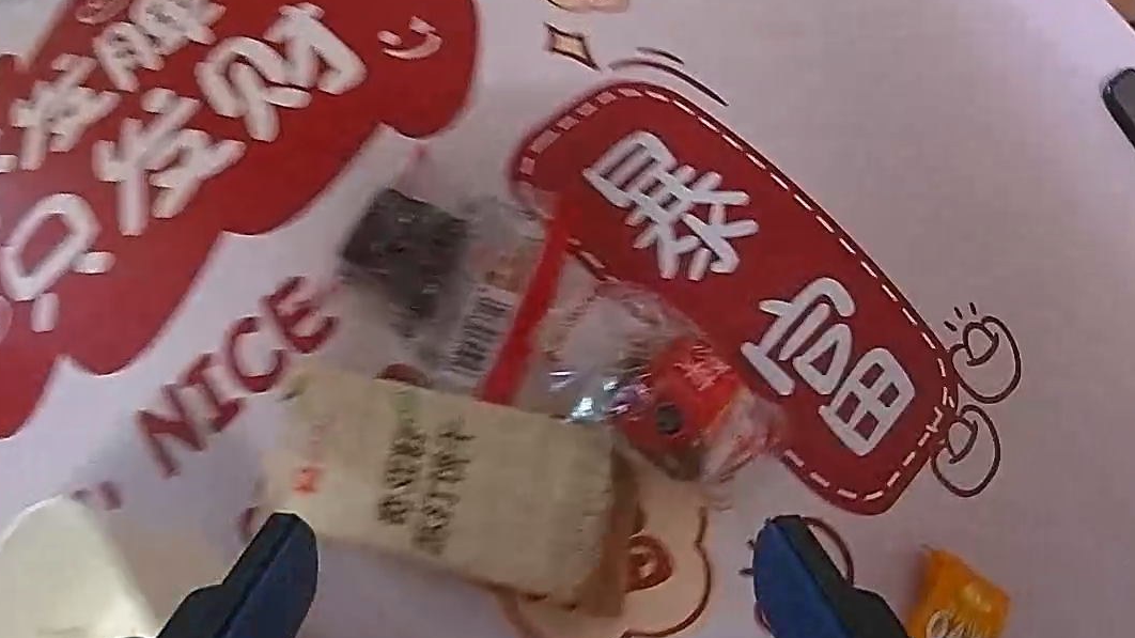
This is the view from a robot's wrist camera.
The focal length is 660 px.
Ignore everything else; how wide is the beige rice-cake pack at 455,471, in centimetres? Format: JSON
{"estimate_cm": 5.7}
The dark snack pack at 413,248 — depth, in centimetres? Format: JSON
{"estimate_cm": 23.6}
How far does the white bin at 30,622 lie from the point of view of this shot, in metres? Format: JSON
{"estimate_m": 0.166}
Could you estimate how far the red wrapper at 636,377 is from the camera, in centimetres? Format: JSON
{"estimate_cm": 20.7}
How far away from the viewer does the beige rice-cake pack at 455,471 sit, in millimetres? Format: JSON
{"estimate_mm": 213}
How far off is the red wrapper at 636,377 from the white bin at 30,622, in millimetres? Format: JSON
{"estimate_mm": 228}
